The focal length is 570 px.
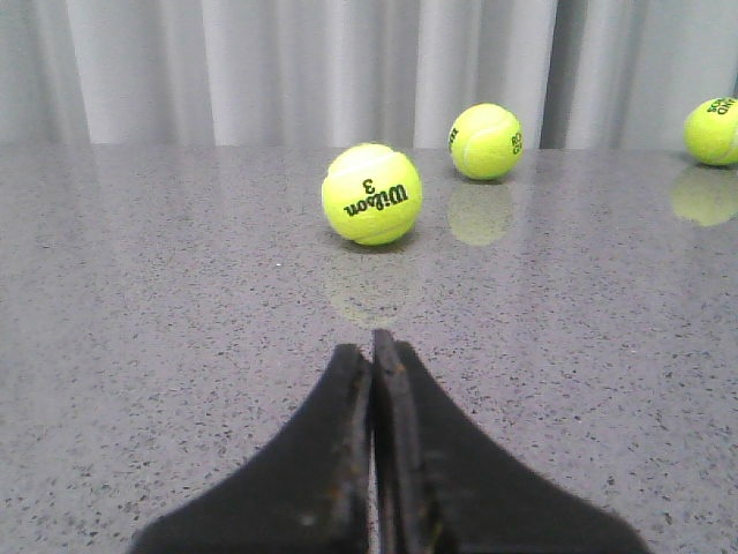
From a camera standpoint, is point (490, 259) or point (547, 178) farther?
point (547, 178)

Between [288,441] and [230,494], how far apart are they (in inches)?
0.58

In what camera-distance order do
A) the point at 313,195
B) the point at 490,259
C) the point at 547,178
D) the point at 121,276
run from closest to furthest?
the point at 121,276 < the point at 490,259 < the point at 313,195 < the point at 547,178

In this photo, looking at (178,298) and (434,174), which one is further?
(434,174)

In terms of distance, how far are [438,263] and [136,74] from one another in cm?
42.9

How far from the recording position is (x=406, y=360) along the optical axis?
0.105m

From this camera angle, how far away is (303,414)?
87 mm

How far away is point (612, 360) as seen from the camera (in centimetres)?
26.2

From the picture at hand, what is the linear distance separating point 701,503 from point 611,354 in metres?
0.085

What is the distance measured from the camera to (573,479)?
0.652 ft

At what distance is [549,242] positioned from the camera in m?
0.389

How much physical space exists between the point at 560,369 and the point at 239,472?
214mm

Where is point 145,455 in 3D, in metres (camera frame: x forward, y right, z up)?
(0.207, -0.081, -0.073)

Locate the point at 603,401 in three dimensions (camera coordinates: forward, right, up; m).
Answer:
(0.237, 0.097, -0.061)

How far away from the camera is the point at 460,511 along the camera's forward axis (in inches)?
2.39

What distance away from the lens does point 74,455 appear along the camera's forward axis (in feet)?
0.679

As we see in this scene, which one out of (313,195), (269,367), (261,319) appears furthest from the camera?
(313,195)

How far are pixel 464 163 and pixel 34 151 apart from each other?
45.4 centimetres

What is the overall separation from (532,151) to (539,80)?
7.3 centimetres

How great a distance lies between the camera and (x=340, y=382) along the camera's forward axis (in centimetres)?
9.7

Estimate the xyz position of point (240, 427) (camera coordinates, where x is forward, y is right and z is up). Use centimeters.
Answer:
(22.0, -5.0, -6.7)

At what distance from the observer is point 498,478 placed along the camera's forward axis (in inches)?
2.68

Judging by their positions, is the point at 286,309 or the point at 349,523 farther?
the point at 286,309
